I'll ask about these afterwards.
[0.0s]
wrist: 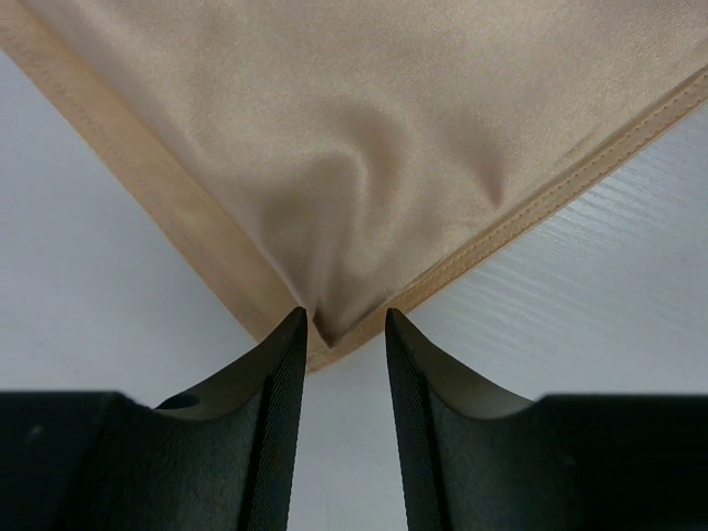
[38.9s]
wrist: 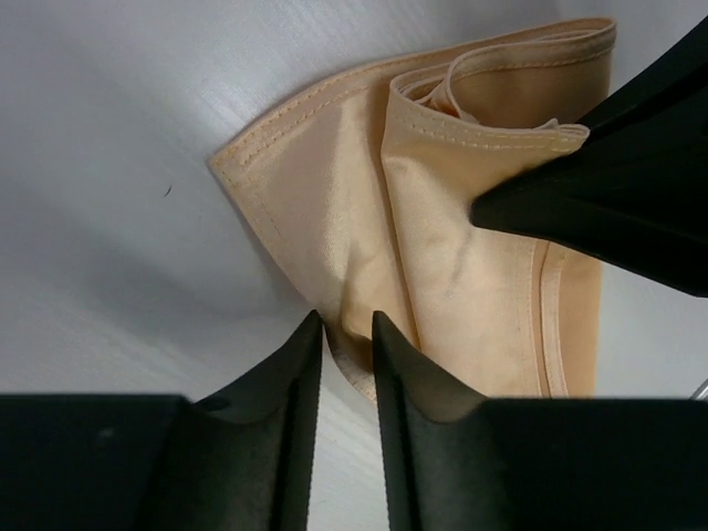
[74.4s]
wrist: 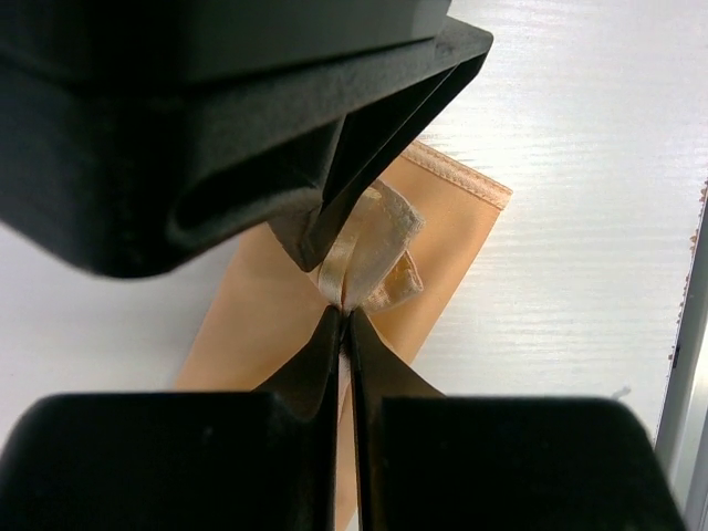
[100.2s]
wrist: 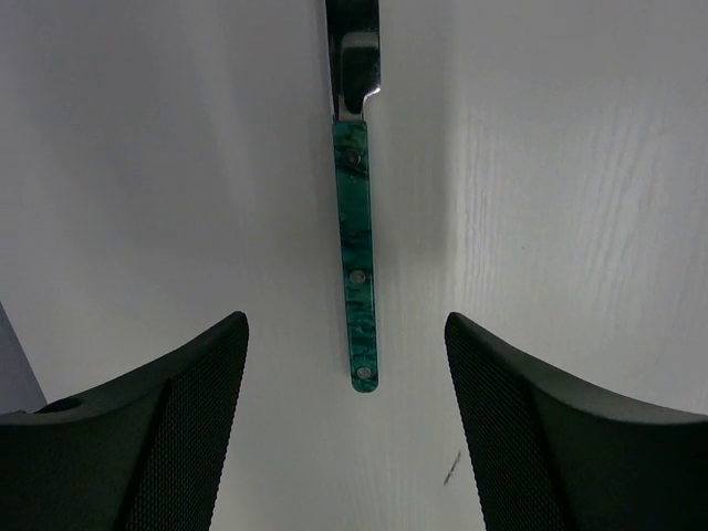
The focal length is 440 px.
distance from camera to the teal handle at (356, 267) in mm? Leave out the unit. 170
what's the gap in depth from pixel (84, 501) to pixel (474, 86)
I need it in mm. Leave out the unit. 85
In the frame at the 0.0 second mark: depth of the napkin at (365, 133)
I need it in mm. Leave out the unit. 152
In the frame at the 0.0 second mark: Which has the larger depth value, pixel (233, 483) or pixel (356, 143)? pixel (356, 143)
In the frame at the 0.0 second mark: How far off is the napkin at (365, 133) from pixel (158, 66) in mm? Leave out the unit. 82
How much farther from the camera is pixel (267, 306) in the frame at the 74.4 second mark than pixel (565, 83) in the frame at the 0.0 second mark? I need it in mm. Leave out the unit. 42
